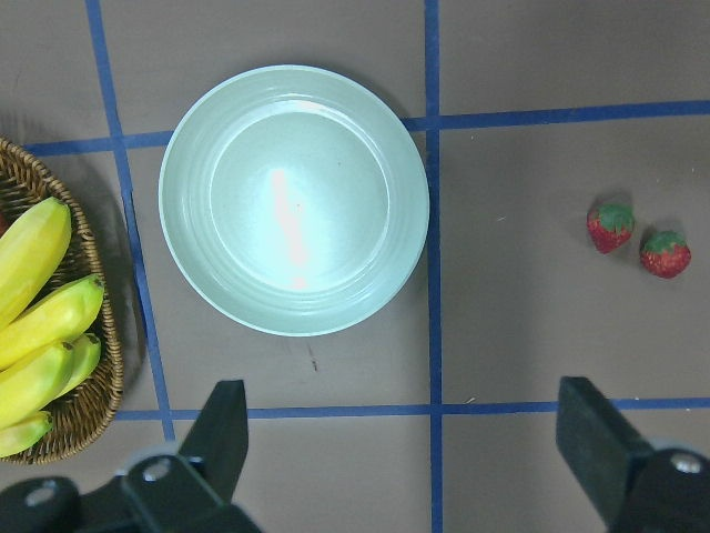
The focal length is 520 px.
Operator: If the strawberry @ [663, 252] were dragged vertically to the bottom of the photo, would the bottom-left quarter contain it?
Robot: no
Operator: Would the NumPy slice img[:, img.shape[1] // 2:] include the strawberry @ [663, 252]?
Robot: yes
